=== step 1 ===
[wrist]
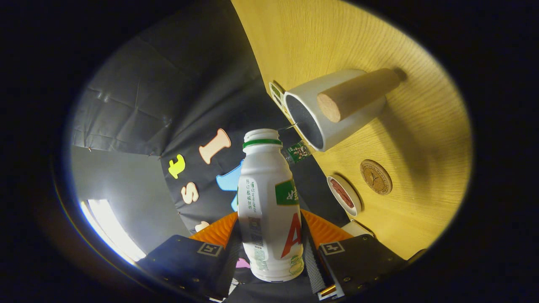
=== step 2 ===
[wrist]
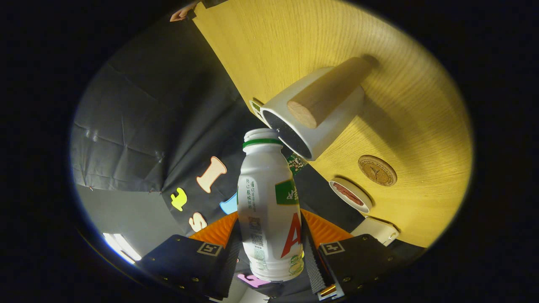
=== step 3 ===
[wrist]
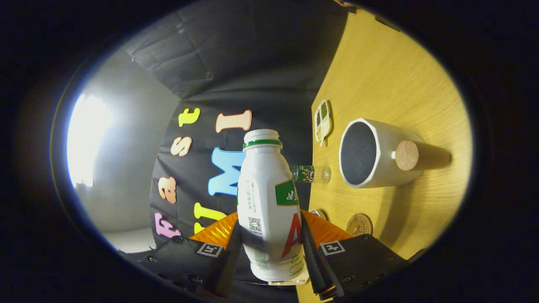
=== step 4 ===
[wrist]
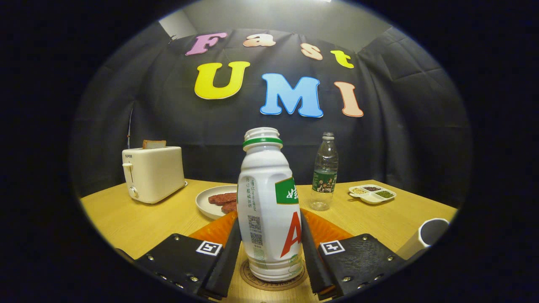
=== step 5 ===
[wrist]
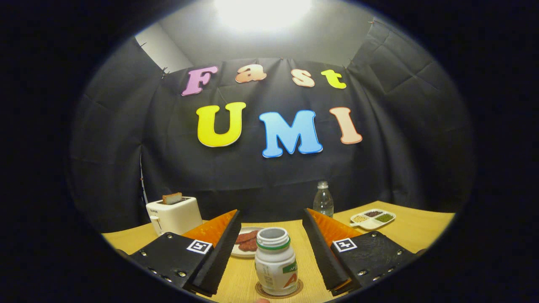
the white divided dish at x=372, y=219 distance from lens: 323 mm
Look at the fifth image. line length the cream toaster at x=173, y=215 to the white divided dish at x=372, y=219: 622 mm
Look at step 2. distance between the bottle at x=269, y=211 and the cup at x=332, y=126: 89 mm
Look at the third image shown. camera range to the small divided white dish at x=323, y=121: 476 mm
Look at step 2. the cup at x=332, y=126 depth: 101 mm
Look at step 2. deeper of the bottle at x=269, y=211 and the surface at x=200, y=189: the surface at x=200, y=189
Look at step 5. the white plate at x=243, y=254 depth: 210 mm
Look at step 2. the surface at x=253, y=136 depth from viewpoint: 116 mm
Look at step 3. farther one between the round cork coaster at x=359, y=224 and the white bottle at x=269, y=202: the round cork coaster
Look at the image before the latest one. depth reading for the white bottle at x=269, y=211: 95 mm
